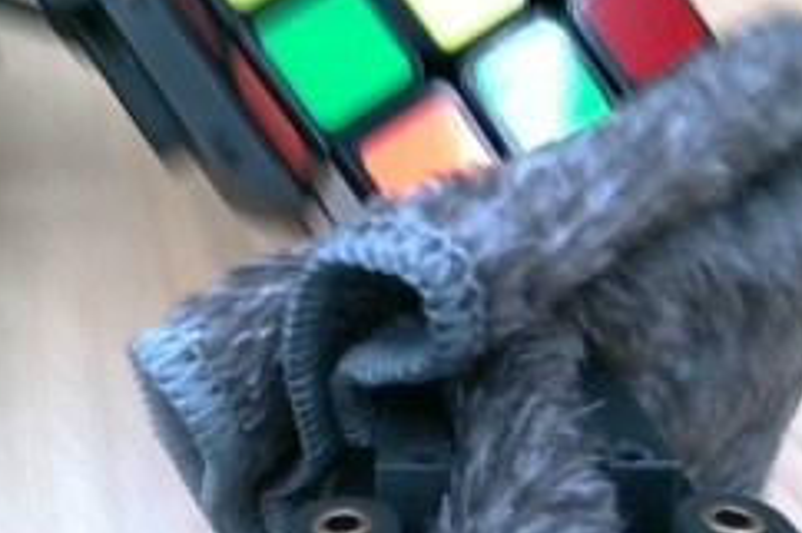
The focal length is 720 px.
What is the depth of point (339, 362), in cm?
8.8
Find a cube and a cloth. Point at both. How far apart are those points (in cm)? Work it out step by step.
Cube: pixel (399, 57), depth ≈ 12.8 cm
Cloth: pixel (531, 392), depth ≈ 8.1 cm
Gap across the image ≈ 5.9 cm
Depth gap = 12.8 − 8.1 = 4.7 cm
Distance = √(gap across the image² + depth gap²) = √(5.9² + 4.7²) = 7.5 cm
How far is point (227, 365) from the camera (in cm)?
8.7
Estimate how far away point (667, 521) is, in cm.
7.7
